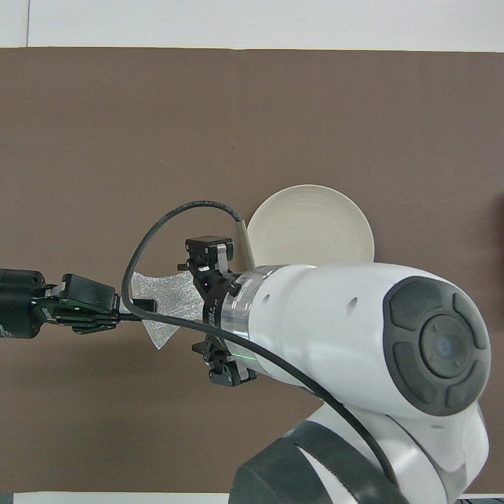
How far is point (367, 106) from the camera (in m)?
0.887
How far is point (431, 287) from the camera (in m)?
0.249
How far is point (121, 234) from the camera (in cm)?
86.5
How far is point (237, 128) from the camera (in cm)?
88.5
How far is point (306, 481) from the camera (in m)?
0.265
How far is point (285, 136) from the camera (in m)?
0.884
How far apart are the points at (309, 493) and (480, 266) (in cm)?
72.3
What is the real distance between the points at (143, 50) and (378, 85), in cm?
44.3
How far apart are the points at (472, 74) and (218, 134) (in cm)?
48.5
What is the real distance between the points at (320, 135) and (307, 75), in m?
0.116
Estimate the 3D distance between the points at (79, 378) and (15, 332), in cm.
36.7
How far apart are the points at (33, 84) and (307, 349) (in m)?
0.820
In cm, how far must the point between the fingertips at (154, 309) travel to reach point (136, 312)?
2.1
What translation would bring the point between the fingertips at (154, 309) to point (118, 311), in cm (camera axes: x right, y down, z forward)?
-3.6, 0.0, -1.9
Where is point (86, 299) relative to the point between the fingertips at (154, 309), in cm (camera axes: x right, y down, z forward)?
-6.1, -1.7, -5.6
